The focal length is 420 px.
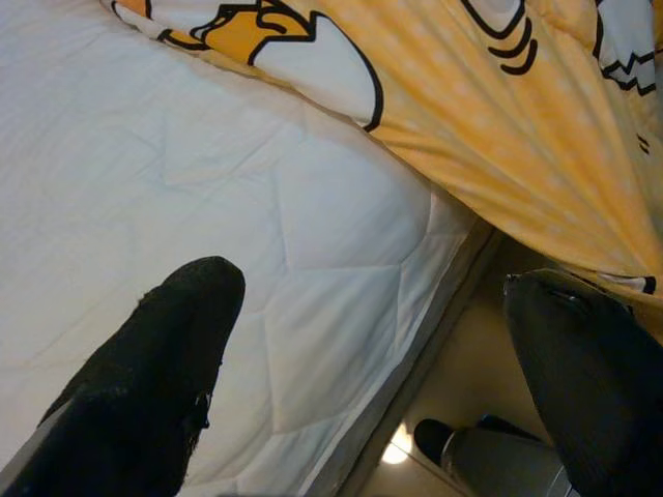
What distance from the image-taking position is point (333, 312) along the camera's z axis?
0.31 m

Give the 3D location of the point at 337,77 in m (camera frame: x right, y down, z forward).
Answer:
(0.002, -0.135, 0.324)

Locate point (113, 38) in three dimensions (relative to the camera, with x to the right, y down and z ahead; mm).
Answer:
(-223, -217, 424)

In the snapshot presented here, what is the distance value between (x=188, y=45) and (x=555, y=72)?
31.5 centimetres

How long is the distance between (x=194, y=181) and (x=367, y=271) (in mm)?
155

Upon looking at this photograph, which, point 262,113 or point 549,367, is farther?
point 262,113

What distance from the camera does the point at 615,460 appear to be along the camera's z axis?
0.07 meters

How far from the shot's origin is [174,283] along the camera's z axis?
0.09m

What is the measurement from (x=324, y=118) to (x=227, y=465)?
0.27 metres

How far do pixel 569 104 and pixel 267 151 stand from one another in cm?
24.1

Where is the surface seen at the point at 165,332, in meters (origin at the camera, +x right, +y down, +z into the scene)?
(-0.028, 0.013, 0.070)

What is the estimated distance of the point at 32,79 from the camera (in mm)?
430

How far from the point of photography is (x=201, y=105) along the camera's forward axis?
14.39 inches

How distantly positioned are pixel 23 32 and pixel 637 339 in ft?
2.00

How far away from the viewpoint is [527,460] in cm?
32.9

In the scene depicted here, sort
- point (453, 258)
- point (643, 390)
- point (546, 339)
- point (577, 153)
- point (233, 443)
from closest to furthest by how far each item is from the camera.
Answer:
point (643, 390) < point (546, 339) < point (233, 443) < point (577, 153) < point (453, 258)

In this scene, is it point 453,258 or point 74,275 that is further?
point 453,258

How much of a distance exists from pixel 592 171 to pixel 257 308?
0.27 meters

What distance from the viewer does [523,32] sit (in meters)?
0.33

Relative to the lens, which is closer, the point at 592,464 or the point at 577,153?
the point at 592,464

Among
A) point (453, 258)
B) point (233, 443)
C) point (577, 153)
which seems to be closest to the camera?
point (233, 443)

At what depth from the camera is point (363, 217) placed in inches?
12.68

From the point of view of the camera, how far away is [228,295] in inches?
3.68
